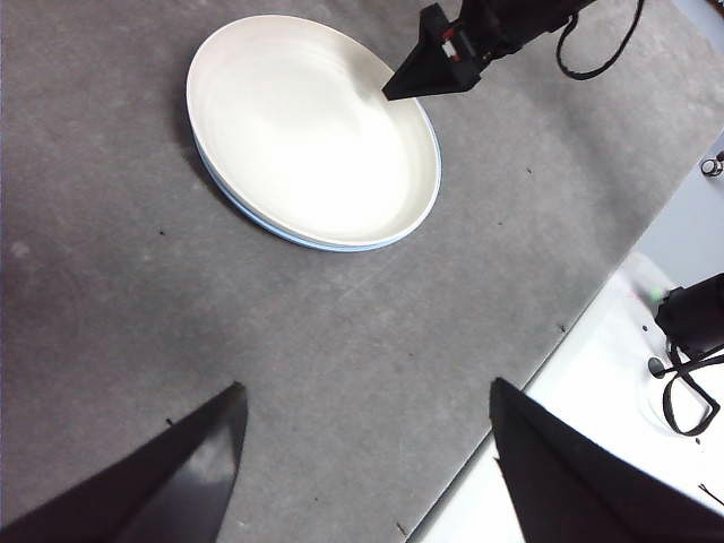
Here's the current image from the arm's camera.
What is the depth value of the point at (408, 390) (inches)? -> Around 14.5in.
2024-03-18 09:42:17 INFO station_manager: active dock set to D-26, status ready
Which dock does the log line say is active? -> D-26
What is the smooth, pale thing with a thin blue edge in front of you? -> It looks like a plate or shallow dish.
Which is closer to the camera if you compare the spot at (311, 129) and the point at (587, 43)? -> The spot at (311, 129).
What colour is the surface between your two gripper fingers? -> Dark grey
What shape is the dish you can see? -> It looks oval from this angle.
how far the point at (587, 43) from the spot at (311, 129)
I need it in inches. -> Around 16.5in.
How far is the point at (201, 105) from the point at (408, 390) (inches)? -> Around 9.9in.
